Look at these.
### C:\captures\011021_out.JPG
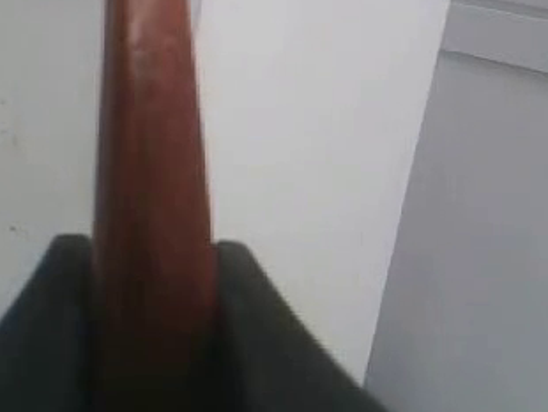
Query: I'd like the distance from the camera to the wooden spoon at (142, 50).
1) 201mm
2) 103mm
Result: 2
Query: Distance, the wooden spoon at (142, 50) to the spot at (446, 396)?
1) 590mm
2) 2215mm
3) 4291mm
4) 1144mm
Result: 4
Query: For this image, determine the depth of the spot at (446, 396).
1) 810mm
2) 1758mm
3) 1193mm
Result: 3
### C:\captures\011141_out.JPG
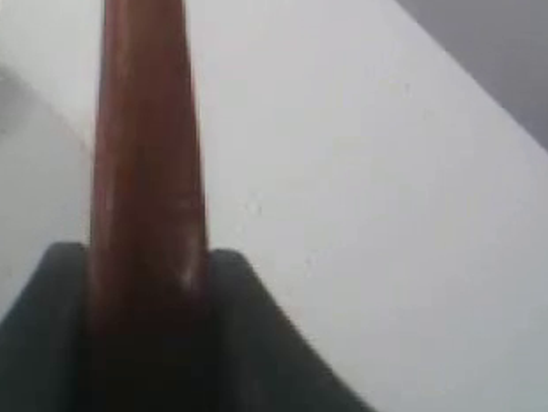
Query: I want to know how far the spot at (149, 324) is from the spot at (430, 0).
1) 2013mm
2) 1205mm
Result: 2
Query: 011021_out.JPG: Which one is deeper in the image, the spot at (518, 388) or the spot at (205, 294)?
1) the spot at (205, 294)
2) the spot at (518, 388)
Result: 2
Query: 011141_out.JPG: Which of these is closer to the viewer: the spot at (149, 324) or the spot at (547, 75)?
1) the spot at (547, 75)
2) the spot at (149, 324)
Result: 2
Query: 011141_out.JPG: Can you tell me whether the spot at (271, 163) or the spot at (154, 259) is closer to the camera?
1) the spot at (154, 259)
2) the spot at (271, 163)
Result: 1
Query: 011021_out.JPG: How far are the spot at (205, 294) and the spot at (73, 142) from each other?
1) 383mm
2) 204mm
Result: 2
